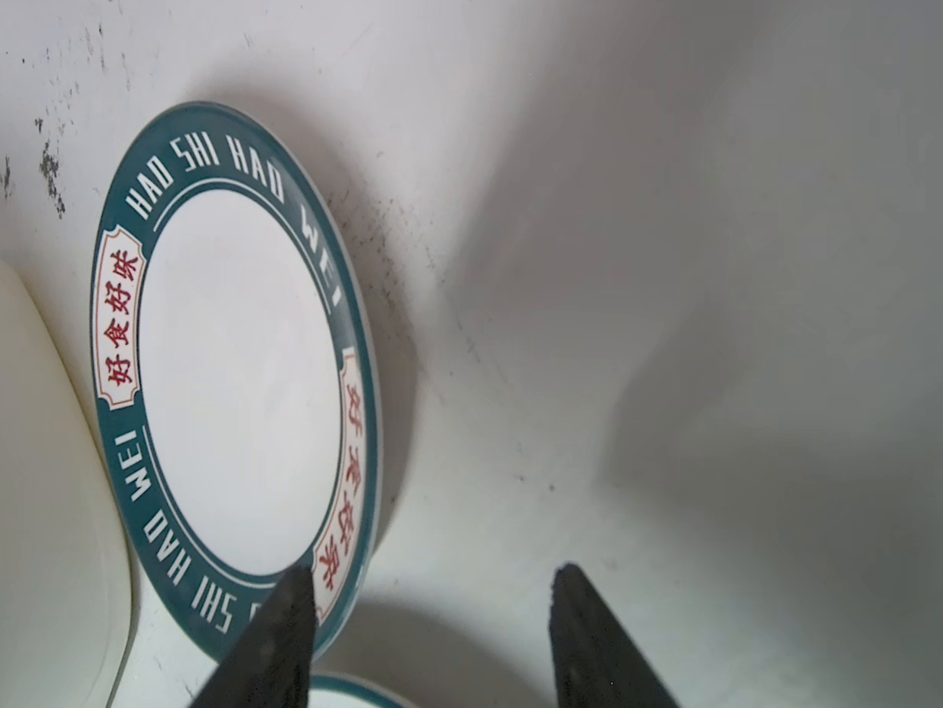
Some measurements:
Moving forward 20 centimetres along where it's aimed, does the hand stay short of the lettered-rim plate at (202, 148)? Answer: No.
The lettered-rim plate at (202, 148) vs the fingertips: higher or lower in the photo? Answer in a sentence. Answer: The lettered-rim plate at (202, 148) is higher in the photo.
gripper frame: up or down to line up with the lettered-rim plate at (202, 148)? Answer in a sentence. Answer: To aim directly at the lettered-rim plate at (202, 148), the end effector must shift, in its own frame, up.
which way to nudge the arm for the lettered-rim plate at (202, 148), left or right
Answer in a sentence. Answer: The lateral correction needed for the lettered-rim plate at (202, 148) is to the left.
